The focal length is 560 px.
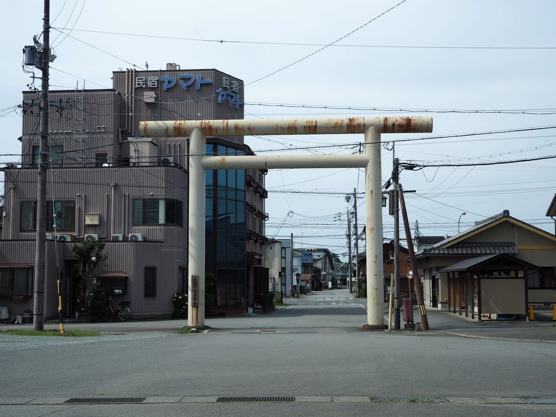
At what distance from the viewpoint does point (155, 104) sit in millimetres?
34938

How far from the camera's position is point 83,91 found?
35.0 metres

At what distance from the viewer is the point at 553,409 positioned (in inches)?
282

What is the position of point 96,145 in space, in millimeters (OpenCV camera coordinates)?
(-11228, -3886, 34438)

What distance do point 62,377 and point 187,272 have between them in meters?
23.1

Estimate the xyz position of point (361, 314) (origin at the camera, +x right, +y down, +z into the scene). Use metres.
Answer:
(4.89, 6.22, 32.53)

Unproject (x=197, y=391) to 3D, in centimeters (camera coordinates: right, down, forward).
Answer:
(-120, 271, 826)

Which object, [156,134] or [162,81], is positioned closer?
[156,134]

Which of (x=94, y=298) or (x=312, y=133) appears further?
(x=94, y=298)

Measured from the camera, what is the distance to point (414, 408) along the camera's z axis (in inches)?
283

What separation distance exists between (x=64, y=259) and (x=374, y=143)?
17042 mm

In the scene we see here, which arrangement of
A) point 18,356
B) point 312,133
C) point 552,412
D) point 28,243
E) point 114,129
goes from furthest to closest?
point 114,129 → point 28,243 → point 312,133 → point 18,356 → point 552,412

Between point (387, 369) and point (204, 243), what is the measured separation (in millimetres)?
12021

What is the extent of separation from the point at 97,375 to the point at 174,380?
1549 mm

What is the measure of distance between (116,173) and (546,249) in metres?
24.8

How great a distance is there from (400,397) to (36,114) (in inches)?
1230

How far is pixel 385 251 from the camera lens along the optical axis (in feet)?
186

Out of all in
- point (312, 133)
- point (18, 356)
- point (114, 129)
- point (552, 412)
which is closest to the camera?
point (552, 412)

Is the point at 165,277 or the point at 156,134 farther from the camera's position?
the point at 165,277

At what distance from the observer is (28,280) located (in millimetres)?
26109

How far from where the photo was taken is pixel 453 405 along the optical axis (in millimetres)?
7398

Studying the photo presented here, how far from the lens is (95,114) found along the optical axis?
34688 mm

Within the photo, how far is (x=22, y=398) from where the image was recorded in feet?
26.0
